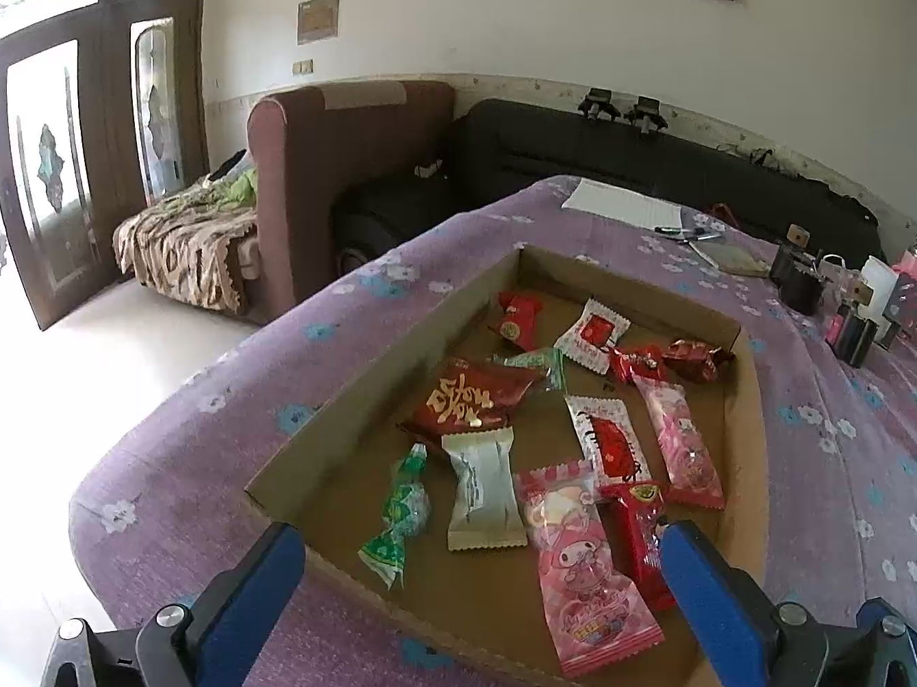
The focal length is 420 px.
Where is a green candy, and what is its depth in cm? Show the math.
Position in the image: (400, 512)
Endpoints: (383, 508), (425, 524)
Size in the image = sqrt((425 - 383)^2 + (524 - 508)^2) = 45 px
True size ≈ 1.9 cm
Distance = focal length * true size / size in the image = 420 * 1.9 / 45 = 17.7 cm
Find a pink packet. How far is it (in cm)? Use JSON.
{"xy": [587, 575], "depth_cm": 15.6}
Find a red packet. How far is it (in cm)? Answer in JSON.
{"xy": [639, 540], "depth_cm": 16.6}
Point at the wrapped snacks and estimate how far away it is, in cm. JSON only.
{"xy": [481, 492], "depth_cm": 18.2}
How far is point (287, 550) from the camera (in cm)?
9.2
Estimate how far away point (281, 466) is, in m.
0.163
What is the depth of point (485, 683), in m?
0.134
